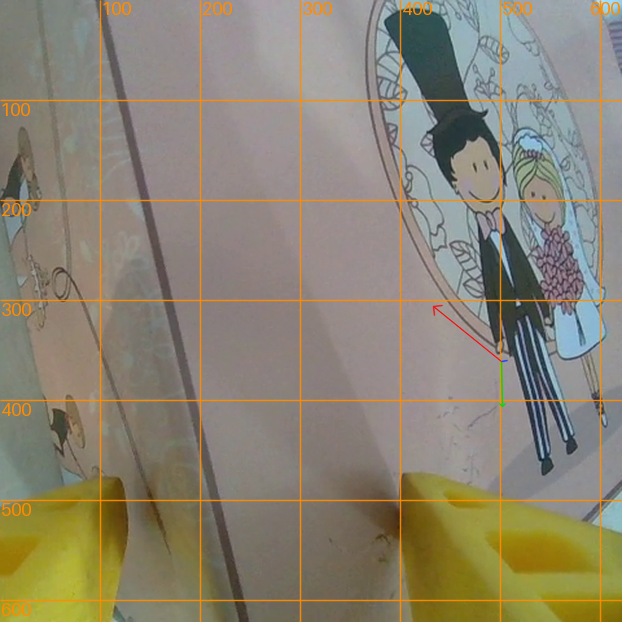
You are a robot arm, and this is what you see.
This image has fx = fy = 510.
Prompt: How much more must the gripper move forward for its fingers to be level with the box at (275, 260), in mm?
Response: 17 millimetres more.

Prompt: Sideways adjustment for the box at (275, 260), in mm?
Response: Roughly 3 millimetres right.

